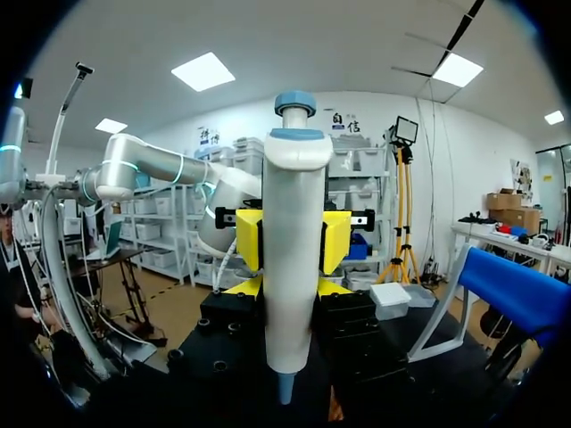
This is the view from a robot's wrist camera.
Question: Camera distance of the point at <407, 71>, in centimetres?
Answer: roughly 147.0 cm

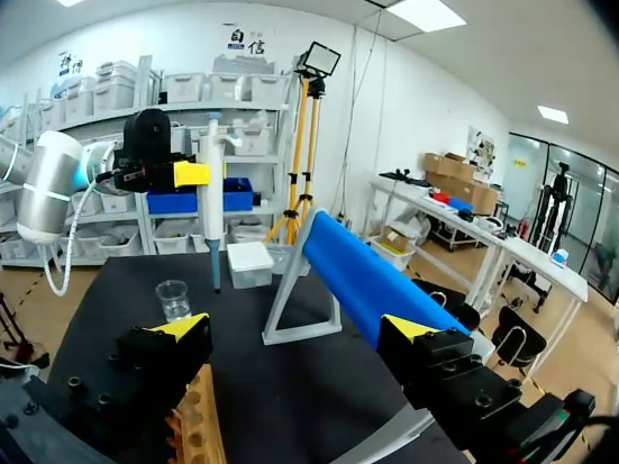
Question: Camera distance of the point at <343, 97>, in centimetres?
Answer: roughly 227.6 cm

